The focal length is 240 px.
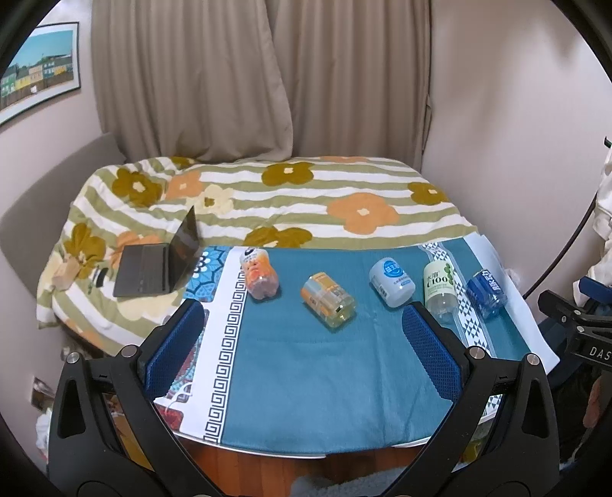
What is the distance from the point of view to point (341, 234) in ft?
2.774

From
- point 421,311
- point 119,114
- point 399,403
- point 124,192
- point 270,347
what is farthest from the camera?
point 119,114

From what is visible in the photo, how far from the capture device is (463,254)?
0.491 meters

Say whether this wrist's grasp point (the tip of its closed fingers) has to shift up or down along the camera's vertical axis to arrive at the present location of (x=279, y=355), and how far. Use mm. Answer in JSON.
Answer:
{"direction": "down", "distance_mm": 154}

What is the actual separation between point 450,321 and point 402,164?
1.231m

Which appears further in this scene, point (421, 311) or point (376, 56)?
point (376, 56)

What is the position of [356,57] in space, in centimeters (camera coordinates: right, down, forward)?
(30.9, -105.0, 108.6)

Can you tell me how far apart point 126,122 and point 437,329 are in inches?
70.02

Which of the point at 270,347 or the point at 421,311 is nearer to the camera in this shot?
the point at 421,311

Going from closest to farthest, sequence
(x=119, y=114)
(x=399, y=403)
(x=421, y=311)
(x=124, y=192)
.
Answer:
1. (x=421, y=311)
2. (x=399, y=403)
3. (x=124, y=192)
4. (x=119, y=114)

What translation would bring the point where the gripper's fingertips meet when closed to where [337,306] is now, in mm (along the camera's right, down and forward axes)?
(50, 74, 212)

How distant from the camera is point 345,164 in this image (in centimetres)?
125.1

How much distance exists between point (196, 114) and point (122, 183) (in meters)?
0.645

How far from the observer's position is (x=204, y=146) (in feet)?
4.720

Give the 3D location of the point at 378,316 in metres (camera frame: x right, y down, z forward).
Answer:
(0.130, 0.144, 0.383)

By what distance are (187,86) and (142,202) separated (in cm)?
75.8

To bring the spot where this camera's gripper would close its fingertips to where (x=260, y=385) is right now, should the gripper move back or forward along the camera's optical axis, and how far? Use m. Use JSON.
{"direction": "forward", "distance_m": 0.163}

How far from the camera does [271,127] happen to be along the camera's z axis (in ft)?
4.191

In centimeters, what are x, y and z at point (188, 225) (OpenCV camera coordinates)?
(-43.2, -3.4, 81.0)

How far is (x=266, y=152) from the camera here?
54.82 inches

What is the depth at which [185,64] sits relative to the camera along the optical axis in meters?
0.994

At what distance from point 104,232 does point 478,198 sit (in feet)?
5.740

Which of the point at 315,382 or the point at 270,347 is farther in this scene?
the point at 270,347

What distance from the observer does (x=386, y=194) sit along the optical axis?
104.0cm

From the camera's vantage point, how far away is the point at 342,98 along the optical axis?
1262 mm

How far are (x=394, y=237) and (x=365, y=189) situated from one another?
0.334 m

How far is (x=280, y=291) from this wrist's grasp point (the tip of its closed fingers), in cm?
31.5
